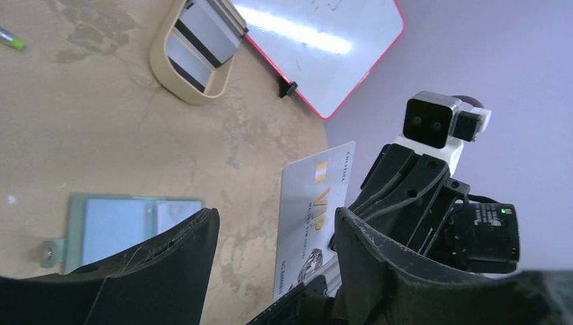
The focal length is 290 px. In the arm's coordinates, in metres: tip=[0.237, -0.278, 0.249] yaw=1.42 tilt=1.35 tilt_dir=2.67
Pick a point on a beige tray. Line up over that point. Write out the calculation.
Beige tray: at (171, 80)
Where the gripper would land: (275, 214)
Gap right in the picture ≈ 0.048 m, after correcting for the viewing angle (in raw pixels, the point is left of the landing spot)
Gap up in the picture ≈ 0.204 m
Picture right, in the arm's axes = (cos(yaw), sin(yaw)) = (cos(1.42), sin(1.42)) = (0.150, 0.989)
Picture up, in the arm's axes = (-sin(yaw), cos(yaw)) = (-0.989, 0.150)
Move = gap right × picture right + gap up × picture up = 0.048 × (0.150, 0.989) + 0.204 × (-0.989, 0.150) = (-0.195, 0.078) m
New position = tip + move = (0.237, -0.278) + (-0.195, 0.078) = (0.042, -0.200) m
Distance to move = √((-0.195)² + 0.078²) = 0.210 m
Lined up before moving (within 0.02 m)? 0.210 ≥ 0.02, so no
